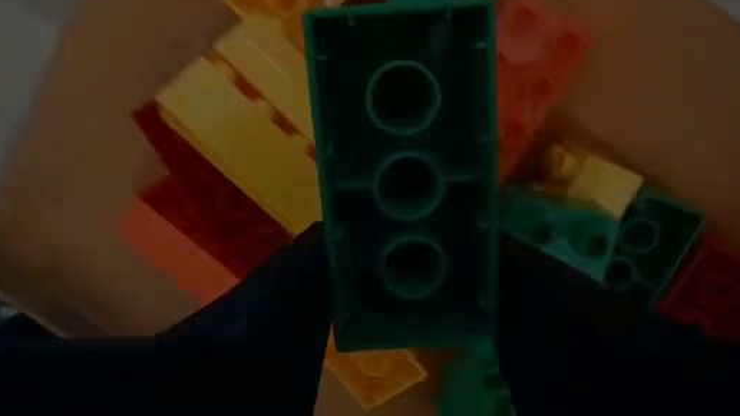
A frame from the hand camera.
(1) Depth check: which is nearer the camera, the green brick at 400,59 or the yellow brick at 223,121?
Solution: Looks like the green brick.
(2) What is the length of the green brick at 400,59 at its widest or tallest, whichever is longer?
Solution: around 6.2 centimeters
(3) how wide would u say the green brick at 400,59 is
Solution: I'd say 3.1 centimeters.
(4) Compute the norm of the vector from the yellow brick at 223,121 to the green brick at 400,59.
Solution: 8.0 centimeters or so.
